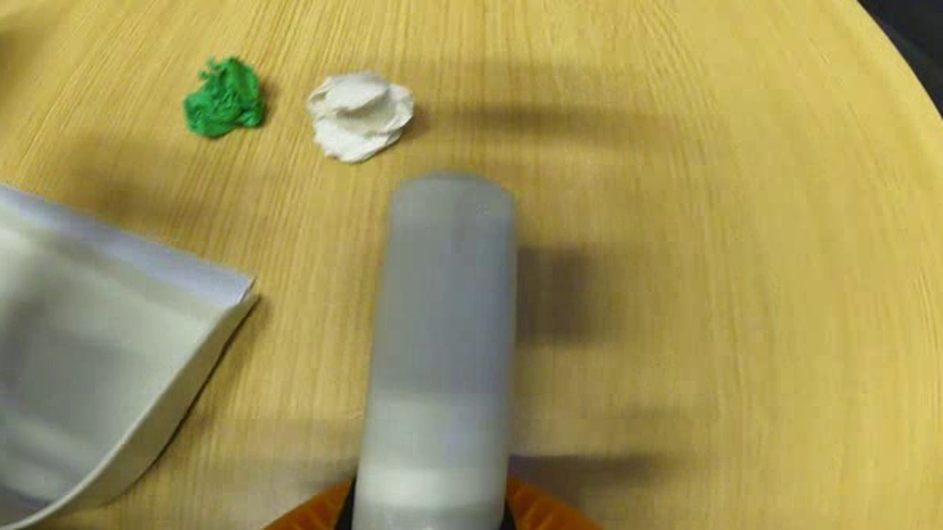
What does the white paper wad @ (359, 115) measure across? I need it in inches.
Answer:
1.7 in.
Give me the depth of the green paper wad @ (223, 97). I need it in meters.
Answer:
0.216 m.
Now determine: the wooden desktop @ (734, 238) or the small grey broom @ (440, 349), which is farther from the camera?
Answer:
The wooden desktop.
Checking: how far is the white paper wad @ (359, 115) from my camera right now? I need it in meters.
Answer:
0.195 m.
